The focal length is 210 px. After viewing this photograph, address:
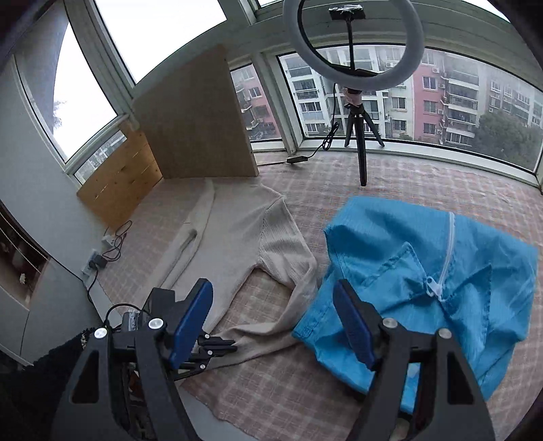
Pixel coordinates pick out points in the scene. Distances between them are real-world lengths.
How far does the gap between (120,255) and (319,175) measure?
797 millimetres

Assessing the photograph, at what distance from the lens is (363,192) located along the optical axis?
0.491m

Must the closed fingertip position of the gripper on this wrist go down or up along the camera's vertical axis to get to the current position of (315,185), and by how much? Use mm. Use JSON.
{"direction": "up", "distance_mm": 148}

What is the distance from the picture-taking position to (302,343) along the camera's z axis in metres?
0.315

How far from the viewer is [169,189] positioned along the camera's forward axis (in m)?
0.859

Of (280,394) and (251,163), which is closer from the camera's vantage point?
(280,394)

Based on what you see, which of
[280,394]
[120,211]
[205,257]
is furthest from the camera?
[120,211]

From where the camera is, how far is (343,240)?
1.005ft

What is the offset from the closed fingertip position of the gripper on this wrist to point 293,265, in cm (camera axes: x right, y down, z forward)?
(4.3, 4.4, 29.5)

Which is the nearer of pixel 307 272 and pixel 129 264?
pixel 307 272

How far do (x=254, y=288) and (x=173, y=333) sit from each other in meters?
0.357

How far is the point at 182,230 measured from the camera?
24.33 inches

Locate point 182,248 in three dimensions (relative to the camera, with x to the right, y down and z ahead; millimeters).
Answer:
(-263, 65, 575)

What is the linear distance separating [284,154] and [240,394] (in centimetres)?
69.4

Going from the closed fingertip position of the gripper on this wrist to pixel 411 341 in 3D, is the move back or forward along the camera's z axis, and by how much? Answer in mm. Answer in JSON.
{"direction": "back", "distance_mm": 67}

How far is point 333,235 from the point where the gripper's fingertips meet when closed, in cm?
20.8

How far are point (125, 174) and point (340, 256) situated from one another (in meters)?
0.935

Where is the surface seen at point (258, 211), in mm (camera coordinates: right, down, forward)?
(-37, -38, 567)

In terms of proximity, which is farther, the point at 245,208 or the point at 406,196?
the point at 245,208

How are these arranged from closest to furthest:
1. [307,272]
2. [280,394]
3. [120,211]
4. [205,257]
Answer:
[280,394] < [307,272] < [205,257] < [120,211]

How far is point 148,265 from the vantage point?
1.917 feet

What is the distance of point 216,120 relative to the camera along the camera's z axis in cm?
54.3

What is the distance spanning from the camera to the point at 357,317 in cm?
8.4

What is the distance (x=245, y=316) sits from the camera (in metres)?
0.382

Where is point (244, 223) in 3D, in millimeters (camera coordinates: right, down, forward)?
(-74, -8, 558)

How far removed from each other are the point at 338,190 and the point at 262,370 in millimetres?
450

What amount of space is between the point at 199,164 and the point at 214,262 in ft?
1.297
